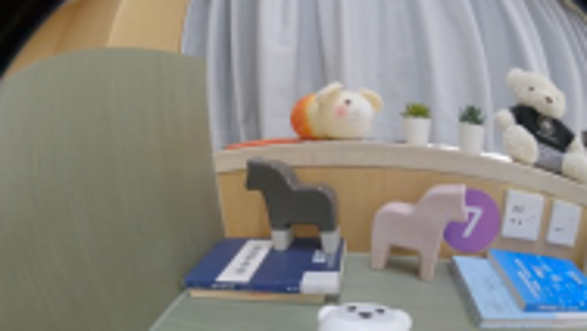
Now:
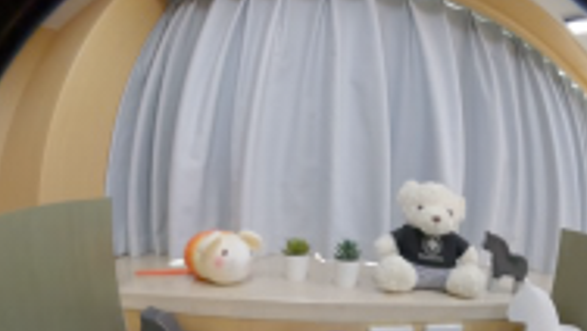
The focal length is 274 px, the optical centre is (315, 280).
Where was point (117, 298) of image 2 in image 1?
[210, 161]
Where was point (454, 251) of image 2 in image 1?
[564, 138]
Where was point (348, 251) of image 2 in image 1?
[473, 114]
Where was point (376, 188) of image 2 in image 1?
[476, 80]
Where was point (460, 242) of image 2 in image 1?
[567, 131]
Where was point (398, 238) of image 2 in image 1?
[516, 114]
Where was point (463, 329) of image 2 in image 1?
[581, 213]
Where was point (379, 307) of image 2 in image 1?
[515, 168]
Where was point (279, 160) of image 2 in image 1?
[372, 51]
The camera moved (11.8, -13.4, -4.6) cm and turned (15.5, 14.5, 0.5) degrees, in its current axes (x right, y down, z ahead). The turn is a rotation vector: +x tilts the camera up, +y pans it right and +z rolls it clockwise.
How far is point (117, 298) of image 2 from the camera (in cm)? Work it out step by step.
Match in image 1: (210, 161)
Lens distortion: too large to triangulate
Estimated depth ≈ 46.1 cm
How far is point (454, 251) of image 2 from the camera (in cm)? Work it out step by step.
Match in image 1: (564, 138)
Lens distortion: too large to triangulate
Estimated depth ≈ 54.9 cm
